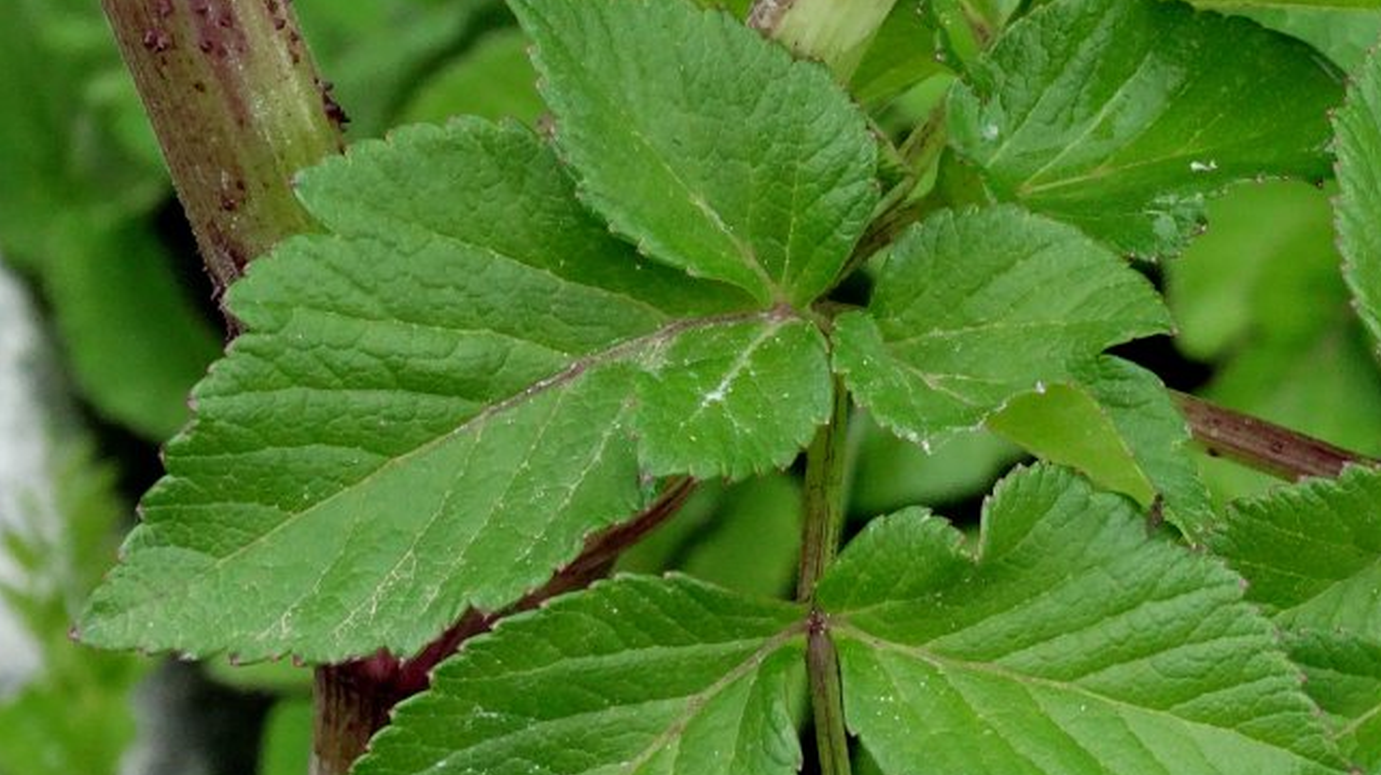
distance from the reddish stem stalk at column 1265, row 442 to the surface at column 212, row 166 is roughly 14.3 cm
From the viewpoint of this photo, the reddish stem stalk at column 1265, row 442 is 48.8 cm away.
As far as I can tell, the surface at column 494, row 184 is 45.5 cm from the camera.
The surface at column 212, row 166 lies at roughly 46.3 cm from the camera.
In camera coordinates, the surface at column 690, row 298 has a depth of 46.5 cm.
The surface at column 1132, row 646 appears at a camera distance of 45.0 cm.
